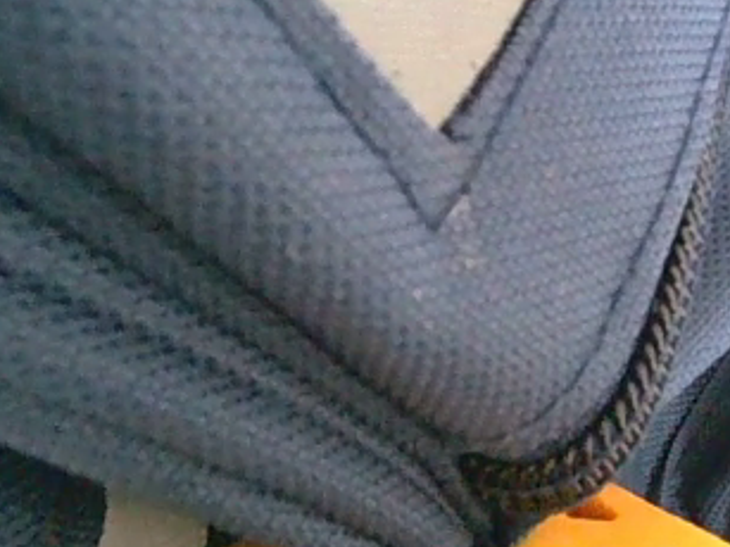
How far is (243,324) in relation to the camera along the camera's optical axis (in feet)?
0.183

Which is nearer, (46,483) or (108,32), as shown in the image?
(108,32)

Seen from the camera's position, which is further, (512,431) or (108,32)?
(512,431)

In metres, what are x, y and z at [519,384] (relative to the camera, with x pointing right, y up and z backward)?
(0.011, -0.008, -0.065)

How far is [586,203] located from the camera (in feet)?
0.219

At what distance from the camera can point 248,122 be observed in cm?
4.8

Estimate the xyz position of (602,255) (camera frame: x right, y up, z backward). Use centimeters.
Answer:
(1.8, 0.1, -6.8)

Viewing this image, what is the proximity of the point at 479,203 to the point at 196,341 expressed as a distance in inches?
0.83

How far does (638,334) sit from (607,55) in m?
0.022

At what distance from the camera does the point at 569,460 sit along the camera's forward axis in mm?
72

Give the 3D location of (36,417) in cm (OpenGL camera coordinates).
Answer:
(-1.7, -0.7, -5.2)

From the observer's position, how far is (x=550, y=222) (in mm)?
66

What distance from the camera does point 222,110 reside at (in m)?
0.047

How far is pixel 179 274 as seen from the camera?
53 millimetres

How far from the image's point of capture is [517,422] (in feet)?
0.219

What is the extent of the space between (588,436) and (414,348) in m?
0.020

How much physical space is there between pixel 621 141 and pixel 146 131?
1.43 inches

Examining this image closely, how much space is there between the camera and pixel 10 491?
0.063 metres

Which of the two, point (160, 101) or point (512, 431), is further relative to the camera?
point (512, 431)
